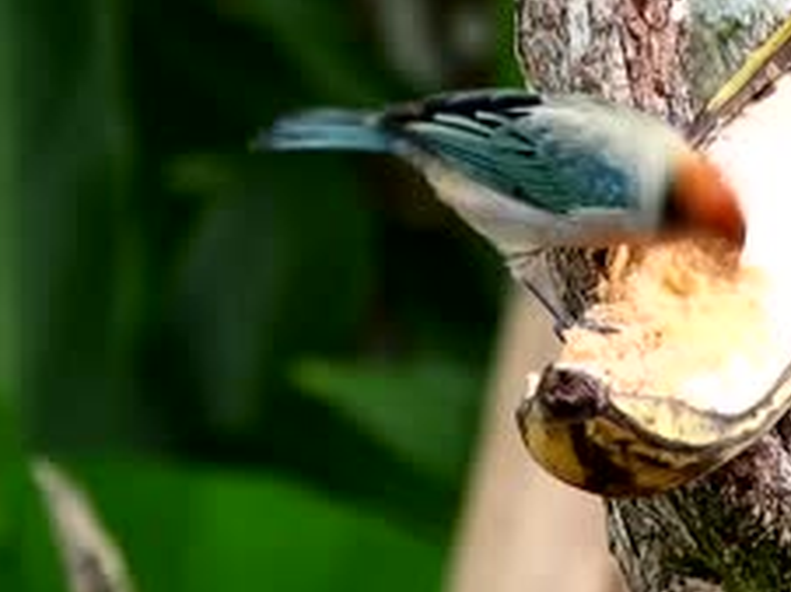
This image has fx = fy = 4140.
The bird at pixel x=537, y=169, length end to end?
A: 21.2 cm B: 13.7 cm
B
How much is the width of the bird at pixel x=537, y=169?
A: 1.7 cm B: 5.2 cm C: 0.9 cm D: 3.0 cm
B
